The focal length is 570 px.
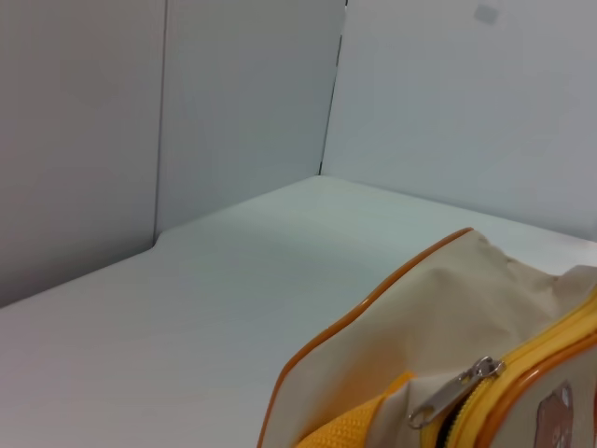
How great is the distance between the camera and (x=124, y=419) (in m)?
0.315

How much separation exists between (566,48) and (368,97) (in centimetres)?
26.8

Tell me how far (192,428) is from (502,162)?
629mm

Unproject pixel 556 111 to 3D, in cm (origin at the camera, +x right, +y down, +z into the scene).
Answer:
(34.8, -15.2, 75.7)

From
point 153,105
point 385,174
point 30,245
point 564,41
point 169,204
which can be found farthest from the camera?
point 385,174

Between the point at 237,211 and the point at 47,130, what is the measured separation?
284 mm

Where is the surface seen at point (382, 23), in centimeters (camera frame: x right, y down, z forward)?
(13.1, -29.3, 82.5)

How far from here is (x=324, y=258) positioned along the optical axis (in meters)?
0.576

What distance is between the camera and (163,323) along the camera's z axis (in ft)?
1.368

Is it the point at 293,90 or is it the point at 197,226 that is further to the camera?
the point at 293,90

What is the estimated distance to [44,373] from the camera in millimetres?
343

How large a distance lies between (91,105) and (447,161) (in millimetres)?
535

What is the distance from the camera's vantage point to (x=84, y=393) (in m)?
0.331

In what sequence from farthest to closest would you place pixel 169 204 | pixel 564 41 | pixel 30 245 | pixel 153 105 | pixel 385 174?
pixel 385 174, pixel 564 41, pixel 169 204, pixel 153 105, pixel 30 245

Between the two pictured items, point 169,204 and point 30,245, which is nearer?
point 30,245

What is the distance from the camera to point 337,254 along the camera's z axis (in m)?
0.592

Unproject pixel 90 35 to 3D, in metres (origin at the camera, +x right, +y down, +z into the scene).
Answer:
(-0.155, -0.148, 0.443)

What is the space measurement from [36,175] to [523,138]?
2.039ft

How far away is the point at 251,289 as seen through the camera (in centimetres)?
48.6

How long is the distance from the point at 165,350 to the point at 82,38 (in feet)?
0.801

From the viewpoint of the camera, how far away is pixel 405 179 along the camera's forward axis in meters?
0.862

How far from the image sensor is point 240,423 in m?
0.325
